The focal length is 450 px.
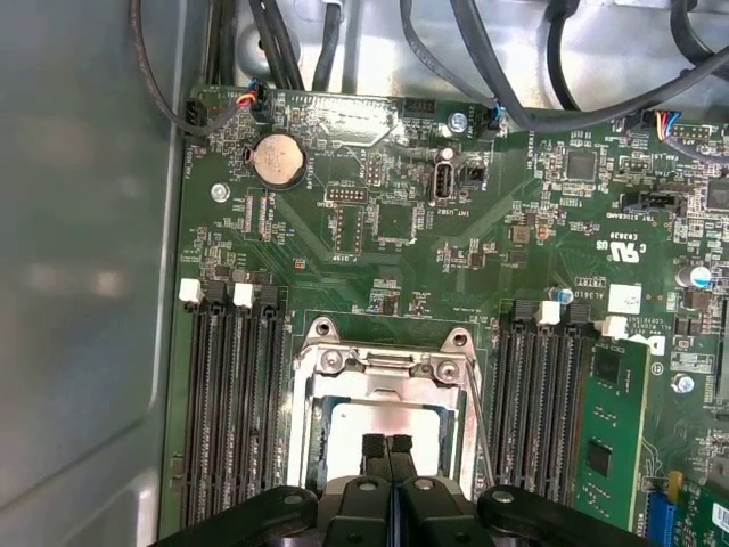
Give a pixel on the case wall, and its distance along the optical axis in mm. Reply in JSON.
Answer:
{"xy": [79, 286], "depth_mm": 129}

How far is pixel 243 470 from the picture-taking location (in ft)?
0.606

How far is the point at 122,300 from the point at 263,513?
9.2 centimetres

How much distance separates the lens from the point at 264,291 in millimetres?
167

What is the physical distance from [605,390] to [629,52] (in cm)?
14.5

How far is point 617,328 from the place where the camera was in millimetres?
162

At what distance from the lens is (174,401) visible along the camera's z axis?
0.185 metres

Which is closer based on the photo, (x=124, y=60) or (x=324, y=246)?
(x=124, y=60)

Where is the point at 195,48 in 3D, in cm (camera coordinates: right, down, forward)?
(-7.0, -9.7, 18.8)

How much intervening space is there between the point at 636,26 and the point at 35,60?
22.4 centimetres

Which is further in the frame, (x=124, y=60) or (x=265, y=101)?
(x=265, y=101)

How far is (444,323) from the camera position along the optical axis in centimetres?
18.4

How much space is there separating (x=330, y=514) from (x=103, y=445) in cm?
8.8

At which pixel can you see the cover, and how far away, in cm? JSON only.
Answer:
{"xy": [383, 364], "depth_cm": 17.9}

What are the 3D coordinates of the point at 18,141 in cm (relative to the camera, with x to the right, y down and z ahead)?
(-7.8, -3.1, 10.2)

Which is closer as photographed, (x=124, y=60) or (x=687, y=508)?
(x=124, y=60)

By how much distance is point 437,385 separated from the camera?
17.8cm

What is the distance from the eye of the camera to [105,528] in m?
0.155

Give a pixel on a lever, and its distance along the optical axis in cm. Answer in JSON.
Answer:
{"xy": [480, 417], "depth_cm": 18.2}

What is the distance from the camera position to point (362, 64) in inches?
7.80
